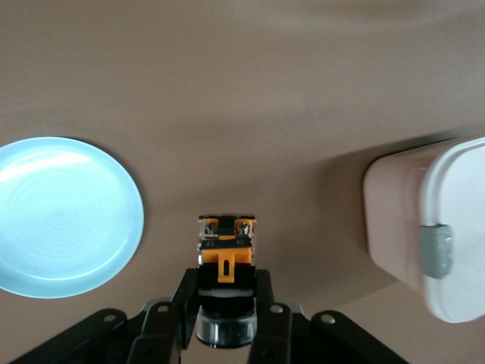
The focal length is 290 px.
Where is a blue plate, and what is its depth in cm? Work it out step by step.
Position in the image: (71, 206)
Opposite edges: (71, 139), (71, 295)
Size in the image = 295 - 139 = 156 px
True size ≈ 18.3 cm
Distance from the camera = focal length · true size / size in the image = 290 · 18.3 / 156 = 34.0 cm
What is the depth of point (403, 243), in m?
0.403
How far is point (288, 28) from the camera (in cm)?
41.0
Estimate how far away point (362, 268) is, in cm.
51.3
